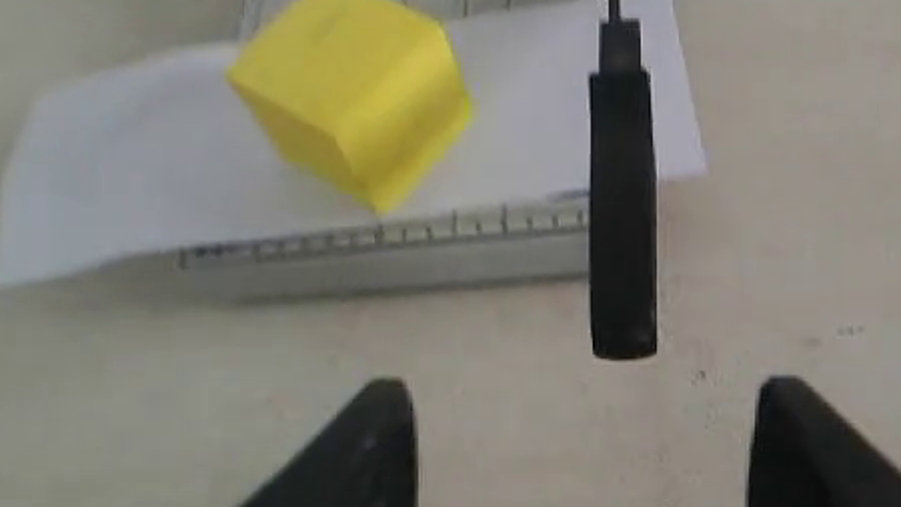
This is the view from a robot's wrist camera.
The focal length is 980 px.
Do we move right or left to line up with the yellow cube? left
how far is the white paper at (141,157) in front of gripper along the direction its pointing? 12.0 in
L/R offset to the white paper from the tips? 7.4 in left
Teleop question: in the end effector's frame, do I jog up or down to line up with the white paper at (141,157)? down
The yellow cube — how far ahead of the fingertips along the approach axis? 9.7 in
